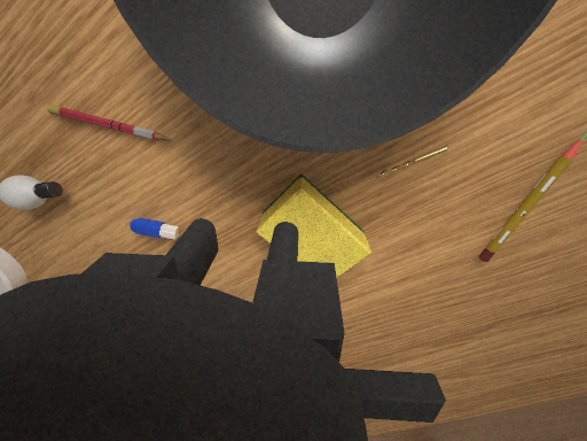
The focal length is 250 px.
Depth reading at the point at (283,207)? Roughly is fine. Answer: Approx. 20cm
Estimate the distance that separates the pencil at (106,123) and the plug at (154,229). Roughly is fine. Answer: Approx. 10cm
checking depth order, the plug at (154,229) or the pencil at (106,123) nearer the camera? Answer: The pencil
From where the camera stands, is the point at (343,84) or the sponge at (317,226) closer? Answer: The point at (343,84)
Is the point at (464,86) located more distant from the camera compared to the bulb at (28,192)? Reply YES or NO. Answer: NO
how far is the pen at (531,200) from the bulb at (28,192) in real life
Roughly is fine. Answer: Approx. 44cm
Along the optical axis, what's the offset from the point at (295,62) to the pen at (531,200)? Roughly is fine. Answer: Approx. 4cm
Compared with the point at (167,51), is the point at (1,152) closer to the camera? Reply YES or NO. Answer: NO
